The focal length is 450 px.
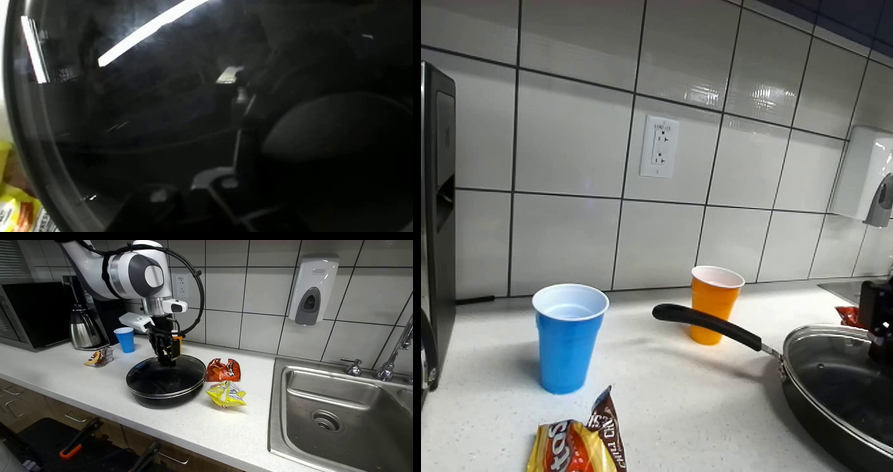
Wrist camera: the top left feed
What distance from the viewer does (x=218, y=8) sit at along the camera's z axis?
227 millimetres

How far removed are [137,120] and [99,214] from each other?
0.154 feet

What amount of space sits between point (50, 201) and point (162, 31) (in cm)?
9.6

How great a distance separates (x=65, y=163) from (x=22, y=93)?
3.6cm

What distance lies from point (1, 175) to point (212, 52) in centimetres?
13.8

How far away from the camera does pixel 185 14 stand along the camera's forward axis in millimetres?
228

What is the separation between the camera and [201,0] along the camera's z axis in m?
0.227

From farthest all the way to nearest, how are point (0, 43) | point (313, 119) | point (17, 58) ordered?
point (0, 43) > point (17, 58) > point (313, 119)

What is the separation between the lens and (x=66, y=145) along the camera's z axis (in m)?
0.213

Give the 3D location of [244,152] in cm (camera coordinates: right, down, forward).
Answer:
(1.2, 1.2, 14.3)

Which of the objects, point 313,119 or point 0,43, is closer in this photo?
point 313,119

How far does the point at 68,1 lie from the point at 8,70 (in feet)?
0.129

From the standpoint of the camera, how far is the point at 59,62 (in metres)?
0.208

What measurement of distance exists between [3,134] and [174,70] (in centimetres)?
12.8

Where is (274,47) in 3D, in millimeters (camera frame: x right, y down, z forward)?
(34, -34, 222)

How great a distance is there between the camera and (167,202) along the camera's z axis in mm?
115

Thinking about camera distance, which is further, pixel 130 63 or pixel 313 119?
pixel 130 63

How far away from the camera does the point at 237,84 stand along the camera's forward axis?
0.739 feet

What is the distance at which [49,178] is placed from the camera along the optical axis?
21.1 cm

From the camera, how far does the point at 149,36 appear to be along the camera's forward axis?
22.7 centimetres

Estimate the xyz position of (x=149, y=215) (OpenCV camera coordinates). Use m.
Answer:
(-0.014, 0.024, 0.111)

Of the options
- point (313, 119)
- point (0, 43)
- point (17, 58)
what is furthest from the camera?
point (0, 43)

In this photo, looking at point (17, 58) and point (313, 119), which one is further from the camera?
point (17, 58)
